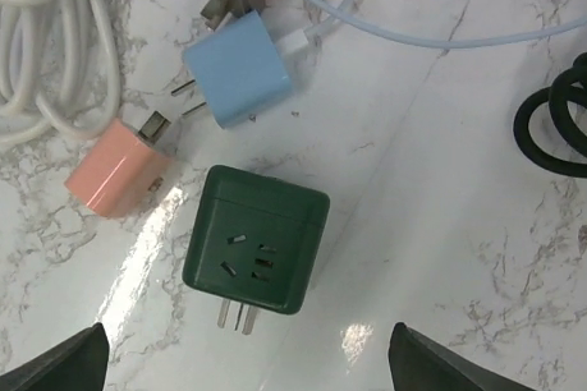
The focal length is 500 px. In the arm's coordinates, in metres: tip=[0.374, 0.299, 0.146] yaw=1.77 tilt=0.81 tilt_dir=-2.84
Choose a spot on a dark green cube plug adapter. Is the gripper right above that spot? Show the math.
Dark green cube plug adapter: at (256, 238)
Going straight down, the gripper lands at: (265, 308)
Error right in the image ≈ -0.004 m
Error up in the image ≈ 0.031 m
Image right, in the arm's axes = (cos(yaw), sin(yaw)) = (cos(1.77), sin(1.77)) = (-0.198, 0.980)
Image up, in the arm's axes = (-sin(yaw), cos(yaw)) = (-0.980, -0.198)
Move = error right · image right + error up · image up = -0.004 · (-0.198, 0.980) + 0.031 · (-0.980, -0.198) = (-0.030, -0.010) m
New position = tip + move = (0.374, 0.299) + (-0.030, -0.010) = (0.344, 0.289) m
Distance to move = √((-0.030)² + (-0.010)²) = 0.032 m
Lined up (within 0.02 m)? 0.032 ≥ 0.02, so no
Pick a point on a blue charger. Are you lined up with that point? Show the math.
Blue charger: at (244, 84)
Going straight down, the gripper lands at: (265, 308)
Error right in the image ≈ -0.011 m
Error up in the image ≈ 0.106 m
Image right, in the arm's axes = (cos(yaw), sin(yaw)) = (cos(1.77), sin(1.77)) = (-0.198, 0.980)
Image up, in the arm's axes = (-sin(yaw), cos(yaw)) = (-0.980, -0.198)
Move = error right · image right + error up · image up = -0.011 · (-0.198, 0.980) + 0.106 · (-0.980, -0.198) = (-0.102, -0.032) m
New position = tip + move = (0.374, 0.299) + (-0.102, -0.032) = (0.272, 0.267) m
Distance to move = √((-0.102)² + (-0.032)²) = 0.107 m
Lined up (within 0.02 m)? 0.107 ≥ 0.02, so no
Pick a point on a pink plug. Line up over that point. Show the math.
Pink plug: at (118, 168)
Going straight down, the gripper lands at: (265, 308)
Error right in the image ≈ -0.071 m
Error up in the image ≈ 0.065 m
Image right, in the arm's axes = (cos(yaw), sin(yaw)) = (cos(1.77), sin(1.77)) = (-0.198, 0.980)
Image up, in the arm's axes = (-sin(yaw), cos(yaw)) = (-0.980, -0.198)
Move = error right · image right + error up · image up = -0.071 · (-0.198, 0.980) + 0.065 · (-0.980, -0.198) = (-0.050, -0.082) m
New position = tip + move = (0.374, 0.299) + (-0.050, -0.082) = (0.324, 0.217) m
Distance to move = √((-0.050)² + (-0.082)²) = 0.096 m
Already lined up (within 0.02 m)? 0.096 ≥ 0.02, so no
